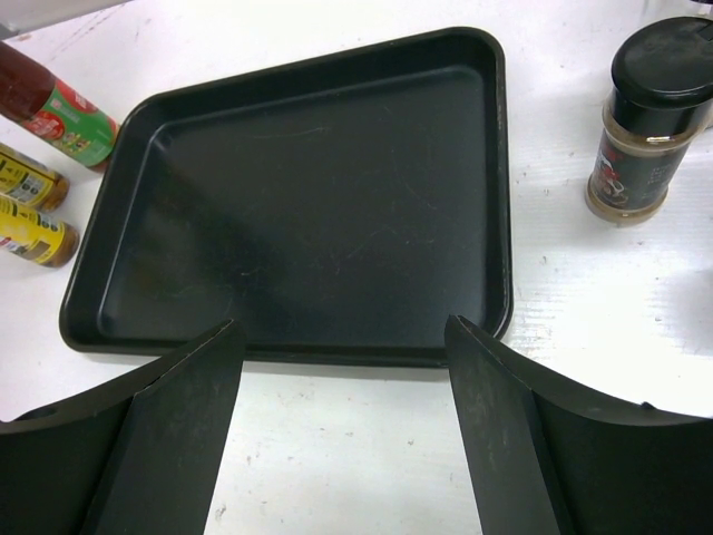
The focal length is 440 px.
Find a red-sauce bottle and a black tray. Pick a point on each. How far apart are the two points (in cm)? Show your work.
Red-sauce bottle: at (38, 100), depth ≈ 35.0 cm
Black tray: at (318, 201), depth ≈ 32.7 cm
Gap across the image ≈ 24.5 cm
Depth gap = 35.0 - 32.7 = 2.3 cm
Total distance = √(gap across the image² + depth gap²) = √(24.5² + 2.3²) = 24.6 cm
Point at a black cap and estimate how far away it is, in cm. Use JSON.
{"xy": [662, 67], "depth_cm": 16.2}
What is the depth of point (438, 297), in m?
0.27
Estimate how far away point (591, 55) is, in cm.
29.2
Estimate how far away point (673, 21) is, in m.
0.17
